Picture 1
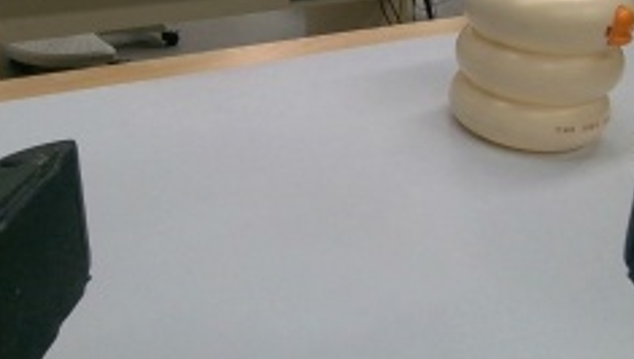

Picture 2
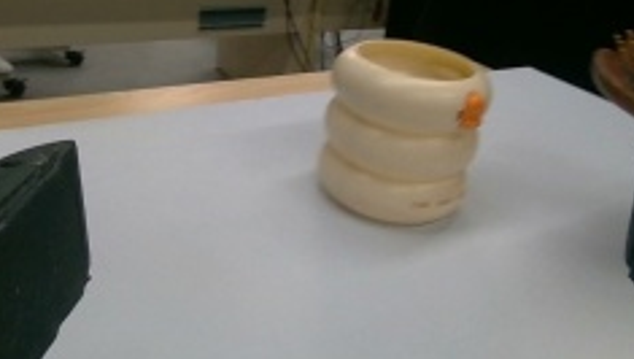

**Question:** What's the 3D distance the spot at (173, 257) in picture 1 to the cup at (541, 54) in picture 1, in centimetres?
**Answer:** Approximately 23.2 centimetres.

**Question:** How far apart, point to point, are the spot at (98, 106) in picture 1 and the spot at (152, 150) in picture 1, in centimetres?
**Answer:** Approximately 8.0 centimetres.

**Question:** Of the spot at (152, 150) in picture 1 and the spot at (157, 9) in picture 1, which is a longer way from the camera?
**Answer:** The spot at (157, 9) in picture 1.

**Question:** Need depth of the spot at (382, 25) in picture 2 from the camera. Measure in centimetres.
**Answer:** Approximately 196.0 centimetres.

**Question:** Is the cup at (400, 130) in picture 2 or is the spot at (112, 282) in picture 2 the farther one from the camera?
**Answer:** The cup at (400, 130) in picture 2.

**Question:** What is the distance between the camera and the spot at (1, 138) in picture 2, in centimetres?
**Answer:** Approximately 40.5 centimetres.

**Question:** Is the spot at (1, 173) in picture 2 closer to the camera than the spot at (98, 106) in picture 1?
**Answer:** Yes.

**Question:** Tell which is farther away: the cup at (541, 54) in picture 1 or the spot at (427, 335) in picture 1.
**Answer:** The cup at (541, 54) in picture 1.

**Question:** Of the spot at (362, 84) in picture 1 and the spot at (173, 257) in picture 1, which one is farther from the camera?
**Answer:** The spot at (362, 84) in picture 1.

